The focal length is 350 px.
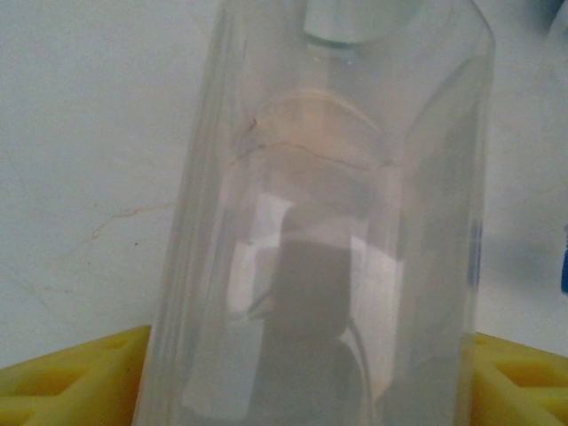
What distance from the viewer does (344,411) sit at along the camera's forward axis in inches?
4.35

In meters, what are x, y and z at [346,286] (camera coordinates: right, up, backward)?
(0.020, -0.024, -0.115)

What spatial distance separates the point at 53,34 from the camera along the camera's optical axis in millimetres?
119

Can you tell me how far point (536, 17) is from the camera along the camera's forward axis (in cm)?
13.0

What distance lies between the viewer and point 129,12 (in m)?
0.121

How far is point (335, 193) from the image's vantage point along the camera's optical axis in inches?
4.63

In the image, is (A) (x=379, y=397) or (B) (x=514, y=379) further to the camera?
(A) (x=379, y=397)

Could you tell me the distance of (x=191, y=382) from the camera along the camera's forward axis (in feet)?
0.358

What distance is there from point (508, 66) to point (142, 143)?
13.4cm

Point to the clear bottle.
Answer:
(336, 222)

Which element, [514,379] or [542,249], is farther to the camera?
[542,249]

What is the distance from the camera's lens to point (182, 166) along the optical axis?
117 mm

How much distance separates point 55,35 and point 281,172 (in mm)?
92

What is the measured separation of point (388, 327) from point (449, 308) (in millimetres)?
22

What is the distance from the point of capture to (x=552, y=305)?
11.9 centimetres

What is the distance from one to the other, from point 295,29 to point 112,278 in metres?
0.105

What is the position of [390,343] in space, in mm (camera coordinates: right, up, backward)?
(35, -43, -114)
